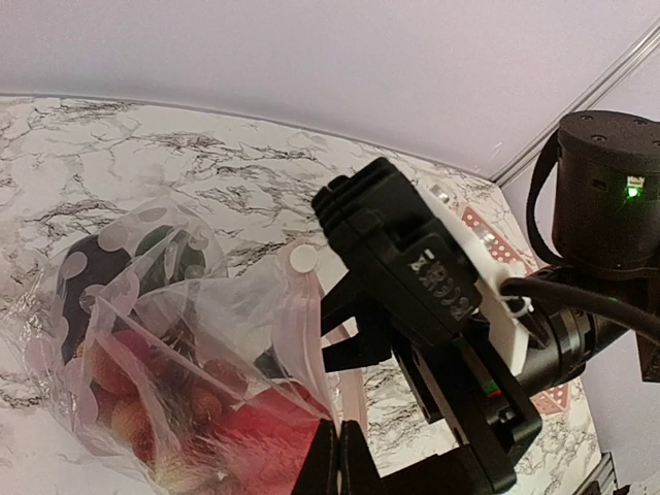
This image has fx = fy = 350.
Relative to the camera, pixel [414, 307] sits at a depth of 0.09m.
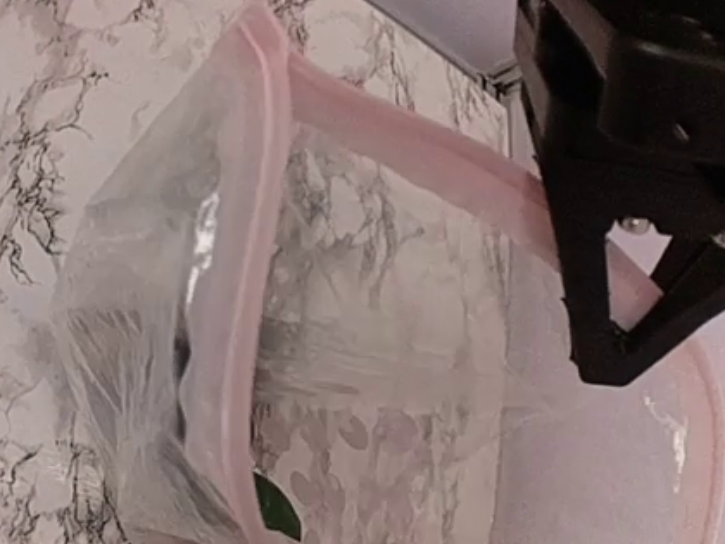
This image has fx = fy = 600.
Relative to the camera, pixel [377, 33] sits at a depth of 0.63m.
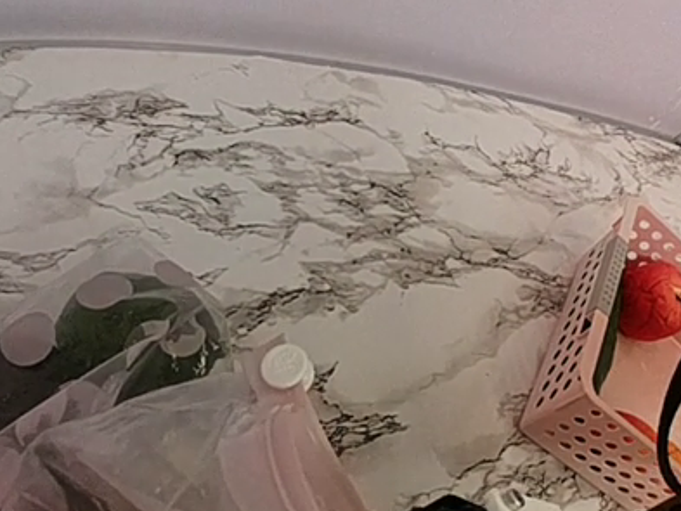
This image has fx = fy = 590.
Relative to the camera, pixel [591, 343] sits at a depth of 0.32m.
